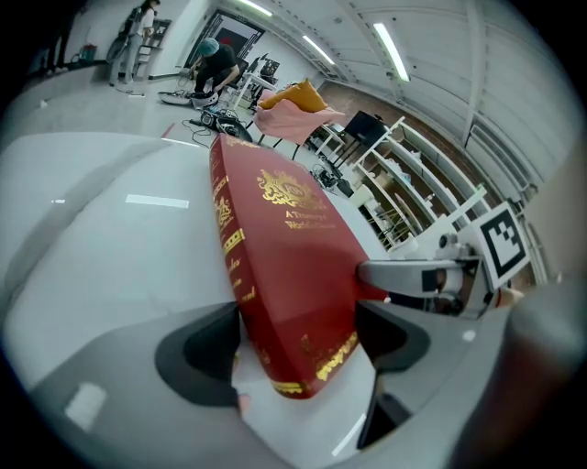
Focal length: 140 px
Q: Which is at less depth: the spot at pixel (407, 179) or the spot at pixel (188, 162)?
A: the spot at pixel (188, 162)
Q: Which is at less depth: the spot at pixel (200, 296) or the spot at pixel (340, 265)?
A: the spot at pixel (200, 296)
Q: Which is at less depth: the spot at pixel (371, 223) or the spot at pixel (267, 298)?
A: the spot at pixel (267, 298)
Q: How far is the spot at pixel (222, 238) from where the picture was taken (mm)? No need to be exact.
A: 115mm
Q: Could you tell me how far apart the spot at pixel (200, 296) and the spot at pixel (407, 179) really are (mm)? No need to be exact.
A: 2980mm
